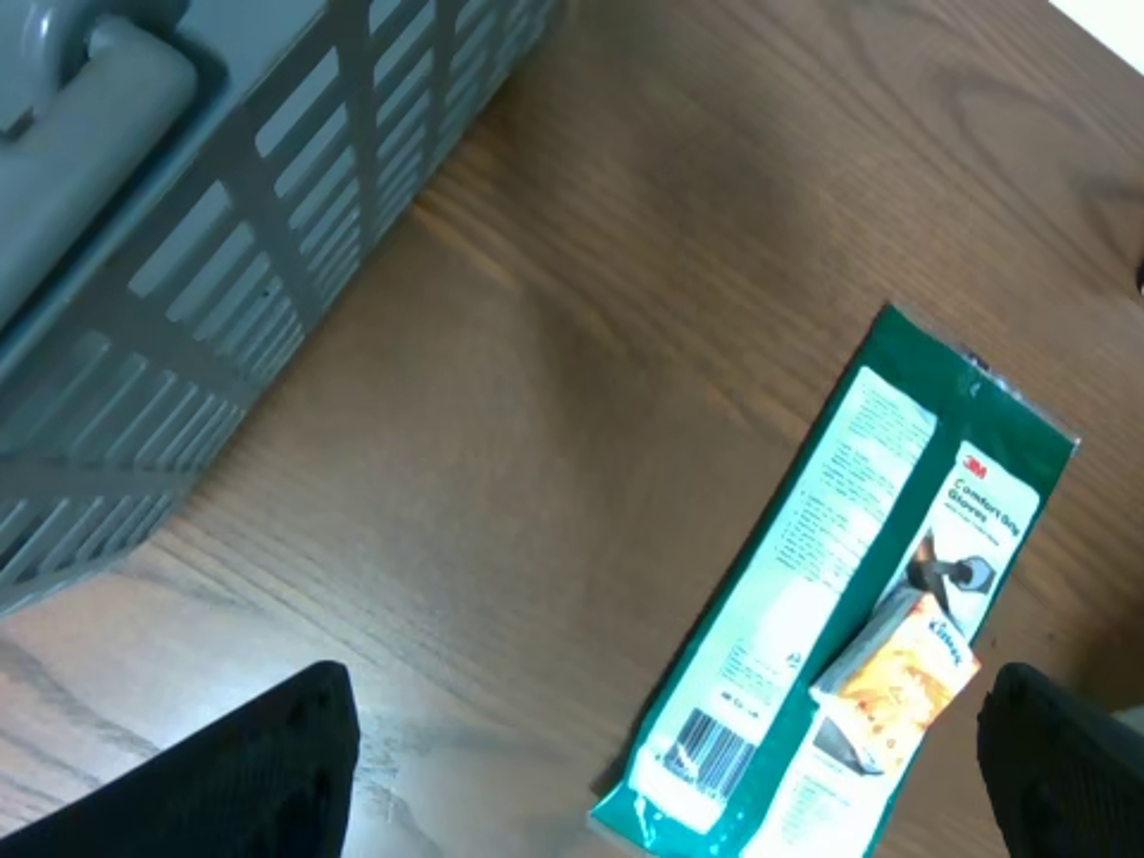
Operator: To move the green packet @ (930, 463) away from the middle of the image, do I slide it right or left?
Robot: Right.
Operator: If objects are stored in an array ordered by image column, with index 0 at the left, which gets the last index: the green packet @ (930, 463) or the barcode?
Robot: The green packet.
